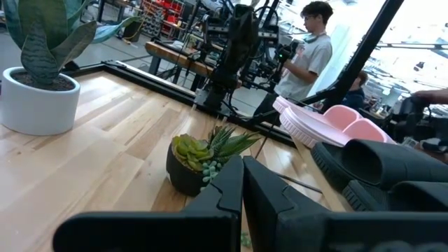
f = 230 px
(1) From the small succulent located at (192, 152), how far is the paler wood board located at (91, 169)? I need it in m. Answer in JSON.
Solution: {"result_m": 0.148}
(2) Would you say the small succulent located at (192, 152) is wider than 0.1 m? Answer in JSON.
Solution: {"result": false}
